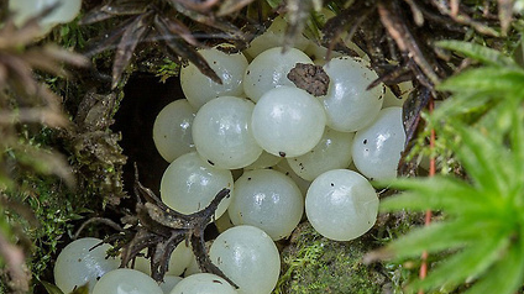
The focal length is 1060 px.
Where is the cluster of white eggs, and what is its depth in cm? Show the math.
Pixel: (279, 143)
Edge pixels: (153, 134), (401, 151)
Size in the image = sqrt((401 - 153)^2 + (151 - 134)^2) = 249 px
Real size ≈ 1.8 cm
Distance from the camera = focal length * real size / size in the image = 1060 * 1.8 / 249 = 7.7 cm
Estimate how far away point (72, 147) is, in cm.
7.7
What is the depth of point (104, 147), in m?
0.076
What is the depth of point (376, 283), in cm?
7.7
